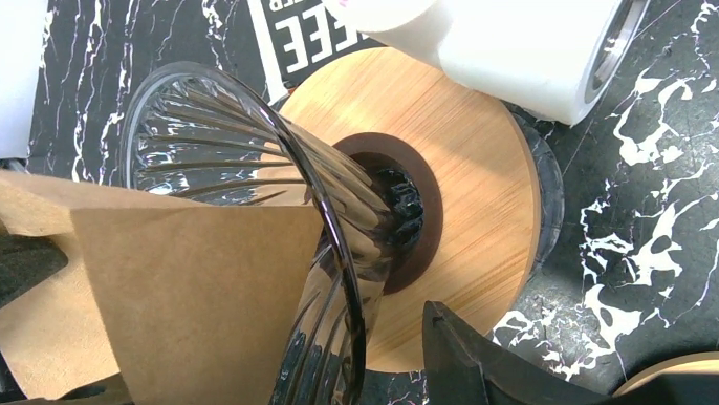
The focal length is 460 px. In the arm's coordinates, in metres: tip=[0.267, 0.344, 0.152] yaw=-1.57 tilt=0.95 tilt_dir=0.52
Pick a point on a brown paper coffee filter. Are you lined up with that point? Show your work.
Brown paper coffee filter: at (191, 285)
Going straight down, the gripper lands at: (342, 310)
Error right in the image ≈ 0.027 m (as if seen from straight overhead; perspective puts the point's pixel left of the landing spot)
Error up in the image ≈ 0.020 m
Image right, in the arm's axes = (cos(yaw), sin(yaw)) = (cos(-1.57), sin(-1.57)) = (0.001, -1.000)
Image up, in the arm's axes = (-sin(yaw), cos(yaw)) = (1.000, 0.001)
Move = error right × image right + error up × image up = 0.027 × (0.001, -1.000) + 0.020 × (1.000, 0.001) = (0.020, -0.027) m
New position = tip + move = (0.267, 0.344) + (0.020, -0.027) = (0.287, 0.317) m
Length of the move = √(0.020² + (-0.027)²) = 0.034 m
Lined up (within 0.02 m)? 0.034 ≥ 0.02, so no
